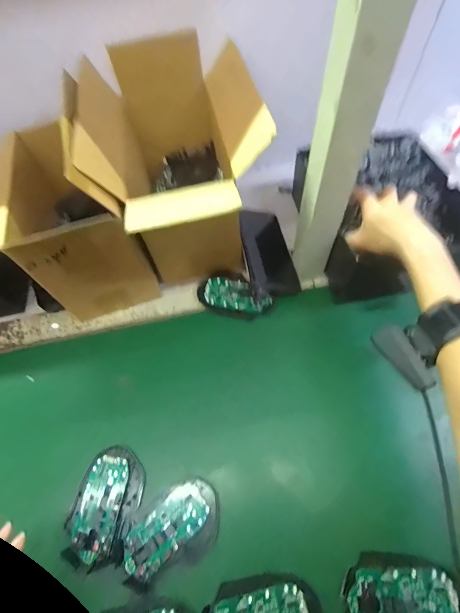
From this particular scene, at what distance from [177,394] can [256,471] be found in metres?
0.184

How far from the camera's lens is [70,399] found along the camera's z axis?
0.509 m

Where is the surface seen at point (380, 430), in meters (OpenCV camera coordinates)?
(0.206, 0.169, 0.424)

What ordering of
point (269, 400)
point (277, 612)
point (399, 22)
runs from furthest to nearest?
1. point (269, 400)
2. point (277, 612)
3. point (399, 22)

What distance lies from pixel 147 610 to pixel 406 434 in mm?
354

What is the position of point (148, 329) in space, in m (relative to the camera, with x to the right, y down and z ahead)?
(-0.143, 0.040, 0.542)

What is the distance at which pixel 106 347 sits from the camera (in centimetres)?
52.3

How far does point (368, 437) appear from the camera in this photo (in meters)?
0.431

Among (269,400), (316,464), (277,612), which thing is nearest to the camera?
(277,612)

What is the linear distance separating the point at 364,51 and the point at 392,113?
46.8 centimetres

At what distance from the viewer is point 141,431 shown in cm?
54.5

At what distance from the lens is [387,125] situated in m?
0.597

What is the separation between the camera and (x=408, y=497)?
361 millimetres

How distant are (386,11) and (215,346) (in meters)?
0.471

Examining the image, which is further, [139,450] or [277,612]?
[139,450]

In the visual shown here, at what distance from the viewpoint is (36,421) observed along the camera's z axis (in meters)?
0.490

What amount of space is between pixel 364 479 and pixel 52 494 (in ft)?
1.544

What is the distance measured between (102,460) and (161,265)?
267mm

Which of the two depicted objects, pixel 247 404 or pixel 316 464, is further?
pixel 247 404

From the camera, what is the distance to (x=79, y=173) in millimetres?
304

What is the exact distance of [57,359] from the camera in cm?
49.3

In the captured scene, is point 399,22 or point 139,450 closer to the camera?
point 399,22

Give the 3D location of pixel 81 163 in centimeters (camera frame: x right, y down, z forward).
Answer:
(-14.8, -14.3, 30.9)
